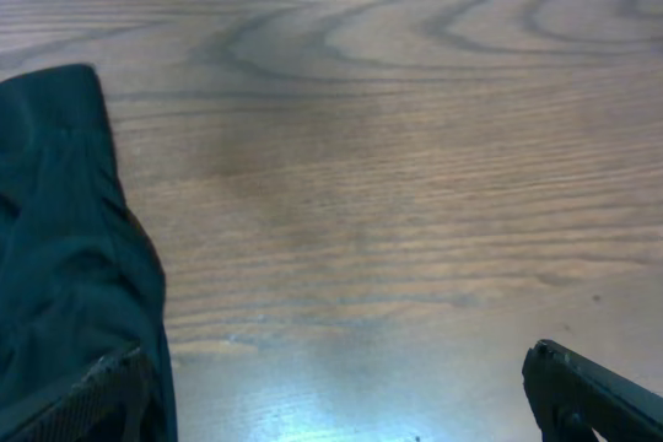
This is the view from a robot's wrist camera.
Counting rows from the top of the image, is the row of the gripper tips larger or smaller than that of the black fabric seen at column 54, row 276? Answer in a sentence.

The row number is larger for the gripper tips.

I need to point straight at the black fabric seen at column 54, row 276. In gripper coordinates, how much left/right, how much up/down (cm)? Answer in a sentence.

To center the black fabric seen at column 54, row 276 on the tool axis, the gripper moves 20.0cm to the left and 8.5cm down.

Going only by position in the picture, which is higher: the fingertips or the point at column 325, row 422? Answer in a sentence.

In the picture, the fingertips appear higher than the point at column 325, row 422.

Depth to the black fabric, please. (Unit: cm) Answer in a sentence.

The camera sees the black fabric at a depth of 27.8cm.

